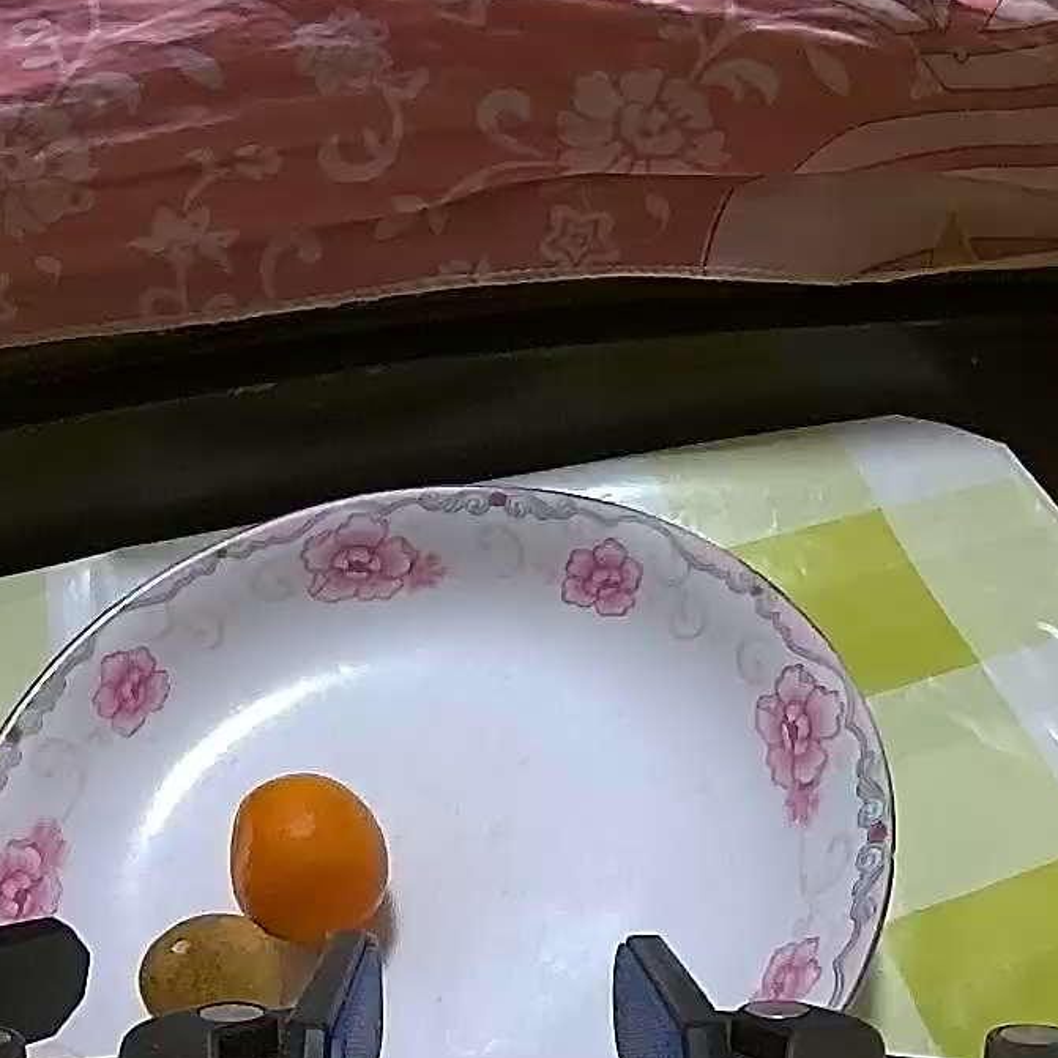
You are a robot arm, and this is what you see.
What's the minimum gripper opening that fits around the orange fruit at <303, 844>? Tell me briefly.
About 3.0 cm across.
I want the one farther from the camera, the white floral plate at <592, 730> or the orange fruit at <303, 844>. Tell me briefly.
The white floral plate, it's more distant.
